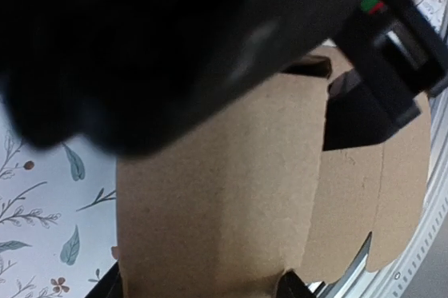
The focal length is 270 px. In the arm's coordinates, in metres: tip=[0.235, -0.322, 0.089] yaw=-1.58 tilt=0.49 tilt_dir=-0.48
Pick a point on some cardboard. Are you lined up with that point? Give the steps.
Cardboard: at (244, 203)
Spot straight below the gripper: (199, 274)
Offset right in the picture ≈ 0.007 m
Offset up in the picture ≈ 0.033 m
Picture right, in the arm's axes = (cos(yaw), sin(yaw)) = (cos(-1.58), sin(-1.58)) = (-0.009, -1.000)
Picture up, in the arm's axes = (-sin(yaw), cos(yaw)) = (1.000, -0.009)
Move = offset right × picture right + offset up × picture up = 0.007 × (-0.009, -1.000) + 0.033 × (1.000, -0.009) = (0.033, -0.007) m
Goal = tip + move = (0.235, -0.322) + (0.033, -0.007) = (0.268, -0.329) m
Length of the move = √(0.033² + (-0.007)²) = 0.034 m
Lined up (within 0.02 m)? 0.034 ≥ 0.02, so no
